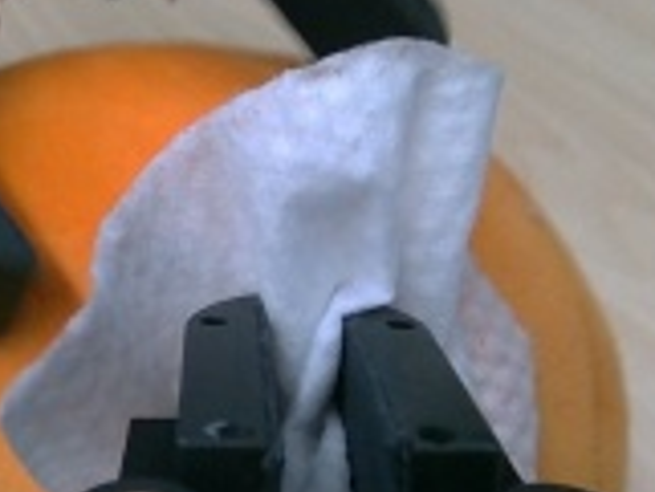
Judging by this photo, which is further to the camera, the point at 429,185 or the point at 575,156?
the point at 575,156

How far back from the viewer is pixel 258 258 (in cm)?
10.3

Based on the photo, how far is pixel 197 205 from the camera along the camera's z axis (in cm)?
10.4

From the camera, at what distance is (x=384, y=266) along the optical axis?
0.107m

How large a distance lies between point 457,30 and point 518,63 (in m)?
0.030

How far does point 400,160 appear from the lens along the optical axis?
111 mm

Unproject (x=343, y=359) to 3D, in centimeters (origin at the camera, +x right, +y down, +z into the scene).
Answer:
(0.2, 1.3, 9.8)

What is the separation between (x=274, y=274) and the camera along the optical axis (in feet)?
0.334

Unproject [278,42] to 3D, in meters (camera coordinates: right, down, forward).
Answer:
(-0.020, -0.077, 0.342)

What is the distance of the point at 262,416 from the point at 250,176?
0.118 ft

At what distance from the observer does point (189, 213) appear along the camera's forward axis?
0.340 ft

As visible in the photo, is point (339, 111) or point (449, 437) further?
point (339, 111)

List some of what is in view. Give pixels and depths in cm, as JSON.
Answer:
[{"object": "white tissue", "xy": [307, 201], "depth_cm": 10.0}]

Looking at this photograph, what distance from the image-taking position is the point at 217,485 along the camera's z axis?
71 mm

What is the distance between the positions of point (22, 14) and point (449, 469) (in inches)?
13.83

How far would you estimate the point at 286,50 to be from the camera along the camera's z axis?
33.9 centimetres

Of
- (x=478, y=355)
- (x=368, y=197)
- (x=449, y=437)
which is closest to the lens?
(x=449, y=437)

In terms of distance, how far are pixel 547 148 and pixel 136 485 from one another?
23.7cm
